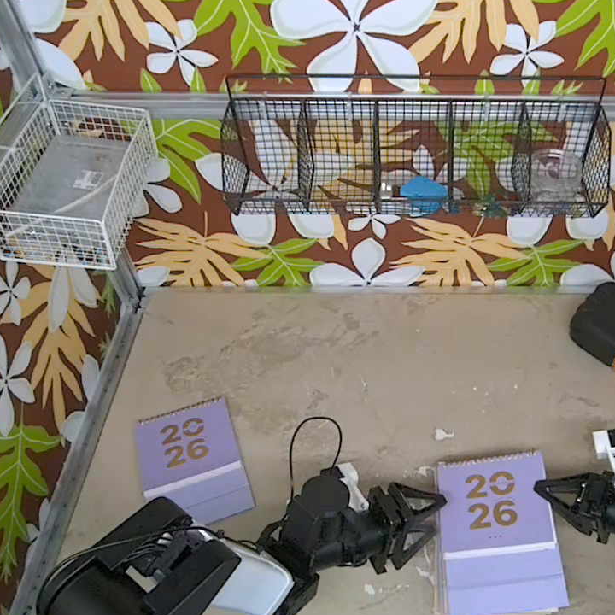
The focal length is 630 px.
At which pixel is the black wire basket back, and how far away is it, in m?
(306, 145), 0.988 m
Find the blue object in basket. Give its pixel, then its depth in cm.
(426, 196), 95.6 cm
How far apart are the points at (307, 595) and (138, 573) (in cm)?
24.2
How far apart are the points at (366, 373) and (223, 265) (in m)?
0.380
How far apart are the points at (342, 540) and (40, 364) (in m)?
0.575
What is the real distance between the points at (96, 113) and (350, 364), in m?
0.559
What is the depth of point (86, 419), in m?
1.104
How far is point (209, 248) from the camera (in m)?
1.197
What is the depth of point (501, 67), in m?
0.921
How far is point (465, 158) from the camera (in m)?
1.007
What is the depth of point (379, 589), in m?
0.871
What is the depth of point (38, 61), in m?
0.905
